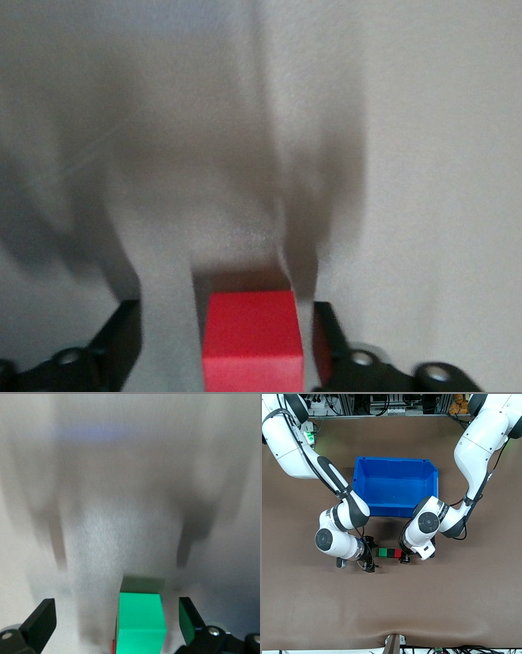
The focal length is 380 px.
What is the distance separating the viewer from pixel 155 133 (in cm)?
14.0

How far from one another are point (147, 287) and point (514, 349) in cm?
18.0

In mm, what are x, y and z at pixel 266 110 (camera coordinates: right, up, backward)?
(2, 31, -140)

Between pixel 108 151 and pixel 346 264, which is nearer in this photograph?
pixel 108 151

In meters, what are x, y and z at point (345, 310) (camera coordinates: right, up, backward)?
(0.038, -0.052, -0.176)

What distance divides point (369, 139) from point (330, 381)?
0.088m

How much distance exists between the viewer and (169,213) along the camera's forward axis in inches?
6.00

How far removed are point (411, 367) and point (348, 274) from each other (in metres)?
0.067

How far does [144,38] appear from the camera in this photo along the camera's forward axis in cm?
12.8

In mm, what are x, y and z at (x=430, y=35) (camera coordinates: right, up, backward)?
(60, 57, -134)

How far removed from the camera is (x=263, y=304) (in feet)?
0.511

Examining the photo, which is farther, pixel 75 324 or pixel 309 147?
pixel 75 324

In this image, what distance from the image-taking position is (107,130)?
139 millimetres

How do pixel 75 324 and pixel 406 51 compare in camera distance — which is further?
pixel 75 324

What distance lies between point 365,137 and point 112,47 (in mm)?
97

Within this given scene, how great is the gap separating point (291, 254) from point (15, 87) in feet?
0.402

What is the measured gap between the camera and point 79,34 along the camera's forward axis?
126 mm

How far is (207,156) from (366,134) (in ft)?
0.201

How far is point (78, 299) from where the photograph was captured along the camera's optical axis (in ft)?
0.540

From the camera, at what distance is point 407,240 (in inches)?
6.48

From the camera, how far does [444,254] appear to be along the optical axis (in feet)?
0.552
